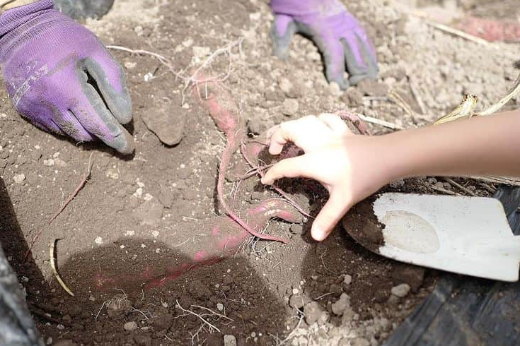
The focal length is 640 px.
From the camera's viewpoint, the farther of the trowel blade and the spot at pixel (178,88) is the spot at pixel (178,88).
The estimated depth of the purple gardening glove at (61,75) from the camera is 22 inches.
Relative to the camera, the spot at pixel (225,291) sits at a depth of 22 inches.
